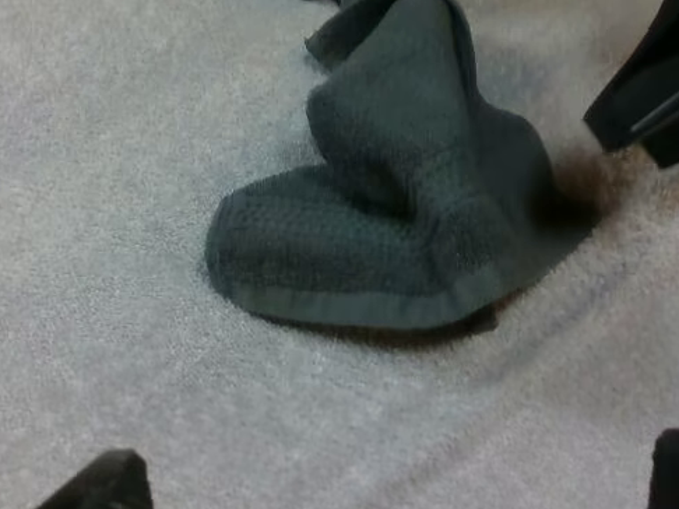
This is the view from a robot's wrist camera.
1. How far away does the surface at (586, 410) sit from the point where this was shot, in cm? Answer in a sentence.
The range from the camera to the surface at (586, 410) is 40.4 cm.
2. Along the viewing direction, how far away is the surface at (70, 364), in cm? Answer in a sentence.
From the lens, the surface at (70, 364) is about 40.9 cm away.
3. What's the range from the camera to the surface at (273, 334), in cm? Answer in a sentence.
The surface at (273, 334) sits 42.2 cm from the camera.
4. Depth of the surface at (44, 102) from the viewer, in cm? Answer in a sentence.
The surface at (44, 102) lies at roughly 49.8 cm from the camera.
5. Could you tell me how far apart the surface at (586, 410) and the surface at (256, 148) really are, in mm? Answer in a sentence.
The surface at (586, 410) and the surface at (256, 148) sit about 228 mm from each other.
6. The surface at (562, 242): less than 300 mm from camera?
no
